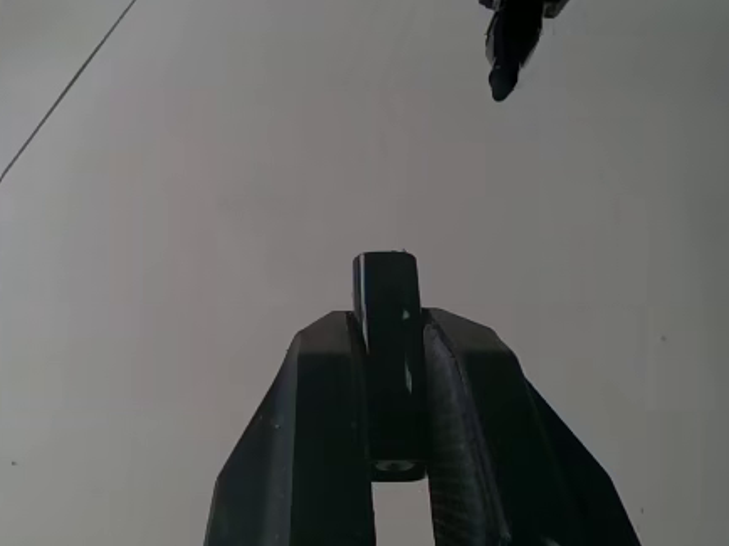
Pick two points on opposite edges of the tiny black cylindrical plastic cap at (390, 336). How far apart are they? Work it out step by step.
Actual size ~ 3.4 cm
Opposite edges: (382, 252), (404, 480)
Size in the image = sqrt((404 - 382)**2 + (480 - 252)**2) = 229 px
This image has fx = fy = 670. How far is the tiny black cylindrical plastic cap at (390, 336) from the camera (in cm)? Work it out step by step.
Distance = focal length * actual size / size in the image = 670 * 3.4 / 229 = 9.9 cm
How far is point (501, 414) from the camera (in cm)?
6.9
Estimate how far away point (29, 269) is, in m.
0.22
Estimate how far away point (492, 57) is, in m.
0.13
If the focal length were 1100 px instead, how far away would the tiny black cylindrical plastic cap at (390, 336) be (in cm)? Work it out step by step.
Distance = focal length * actual size / size in the image = 1100 * 3.4 / 229 = 16.3 cm
